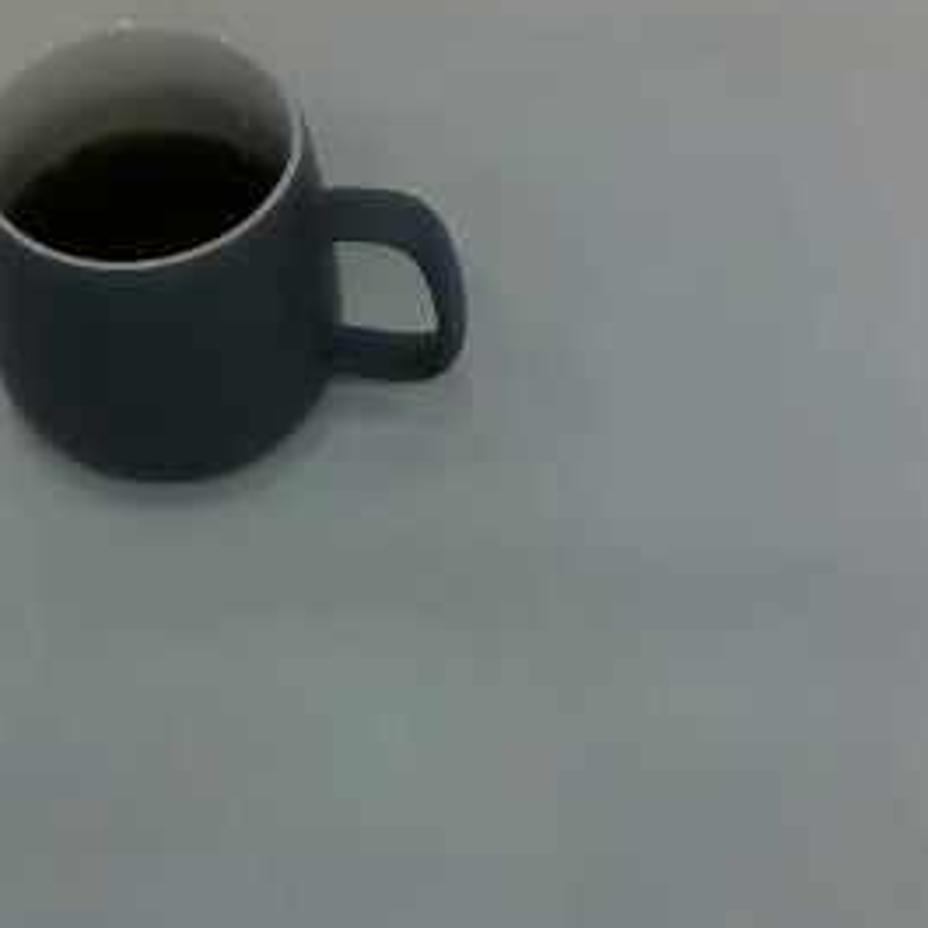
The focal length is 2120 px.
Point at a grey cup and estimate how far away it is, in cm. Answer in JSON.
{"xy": [152, 285], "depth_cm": 45.7}
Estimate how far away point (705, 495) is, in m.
0.507
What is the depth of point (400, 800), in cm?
47.0
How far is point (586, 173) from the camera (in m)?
0.554
